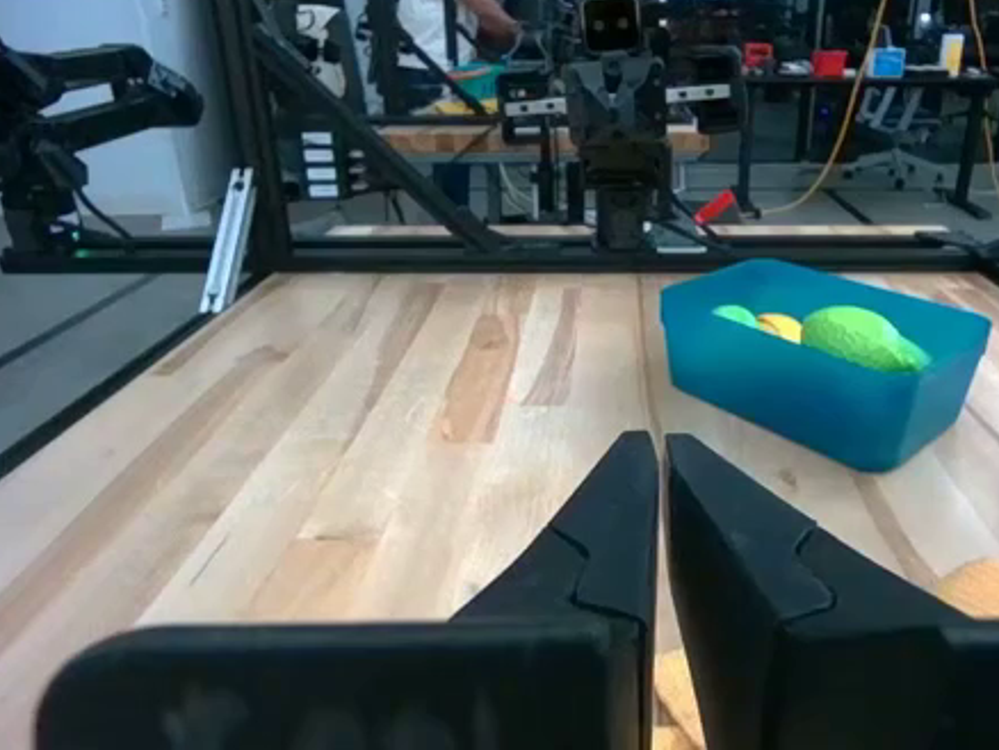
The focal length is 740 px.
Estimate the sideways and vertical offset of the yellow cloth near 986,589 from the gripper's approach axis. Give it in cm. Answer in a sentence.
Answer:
The sideways and vertical offset from the gripper's axis to the yellow cloth near 986,589 is 13.1 centimetres to the right and 12.8 centimetres down.
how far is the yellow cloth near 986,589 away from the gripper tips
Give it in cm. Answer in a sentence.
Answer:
Measured from the fingertips, the yellow cloth near 986,589 is 22.4 centimetres away.
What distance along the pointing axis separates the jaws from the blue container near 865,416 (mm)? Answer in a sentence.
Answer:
The along-axis distance from the fingertips to the blue container near 865,416 works out to 276 millimetres.
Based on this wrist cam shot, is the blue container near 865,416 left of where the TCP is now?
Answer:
no
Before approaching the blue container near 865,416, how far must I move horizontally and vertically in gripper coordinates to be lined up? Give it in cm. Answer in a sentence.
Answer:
In the gripper's own frame, pointing the fingers straight at the blue container near 865,416 calls for a shift of 13.4 centimetres to the right and 13.0 centimetres down.
